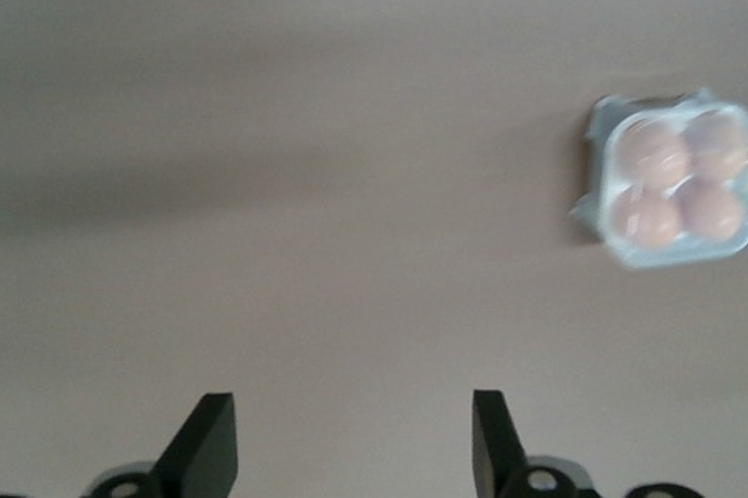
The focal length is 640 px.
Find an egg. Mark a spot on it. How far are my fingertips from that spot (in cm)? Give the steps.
Where the fingertips would meet: pixel (354, 420), depth ≈ 16.4 cm
Egg: pixel (650, 148), depth ≈ 39.1 cm
Forward = object depth - fingertip depth = 39.1 - 16.4 = 22.7 cm
Right of the fingertips ≈ 16.8 cm
Down from the fingertips ≈ -8.1 cm
Distance = √(forward² + right² + down²) = √(22.7² + 16.8² + (-8.1)²) = 29.4 cm
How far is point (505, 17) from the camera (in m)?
0.39
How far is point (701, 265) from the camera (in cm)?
50.3
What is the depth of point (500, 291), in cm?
47.2
